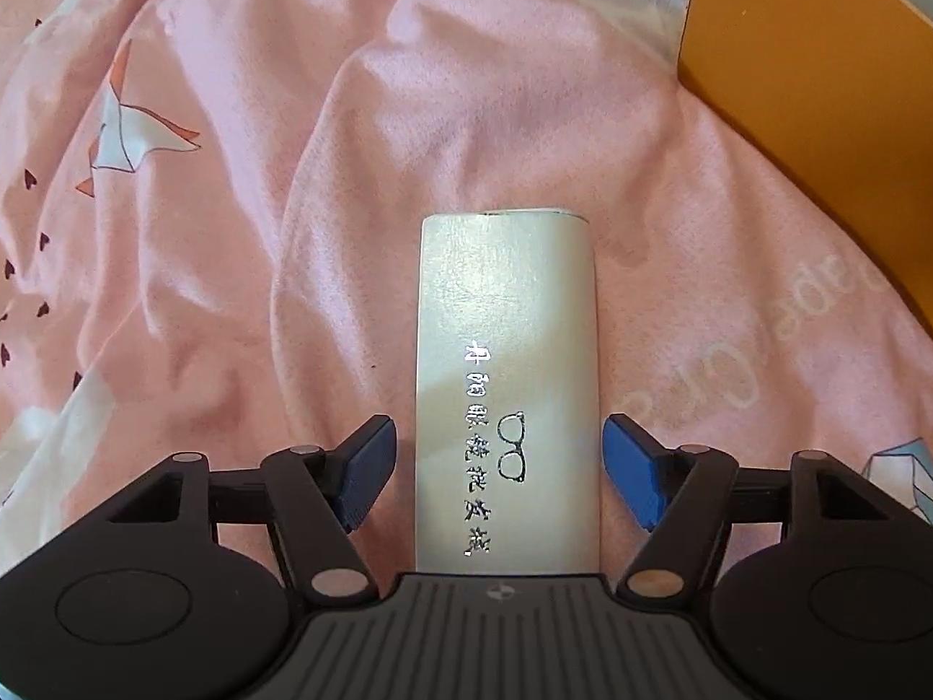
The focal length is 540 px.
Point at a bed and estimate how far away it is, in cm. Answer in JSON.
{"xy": [223, 120], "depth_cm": 22.8}
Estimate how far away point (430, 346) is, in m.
0.166
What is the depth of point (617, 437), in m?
0.134
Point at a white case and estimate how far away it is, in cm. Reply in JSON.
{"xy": [505, 365], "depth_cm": 16.3}
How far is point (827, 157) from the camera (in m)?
0.186
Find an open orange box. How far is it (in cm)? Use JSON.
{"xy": [859, 120], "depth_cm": 15.8}
